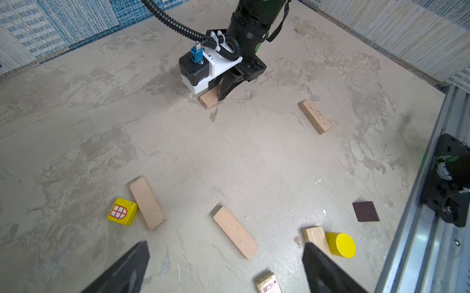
Side of the plain pale plank at (239, 235) with respect to the end effector: left or right? right
How far does the TCP still need to travel forward to reach the level of the plain pale plank at (239, 235)? 3.9 inches
Would you say the yellow cube at (123, 213) is left or right of the gripper? left
What forward advance puts the fingertips level with the yellow cube at (123, 213)? 4.3 inches
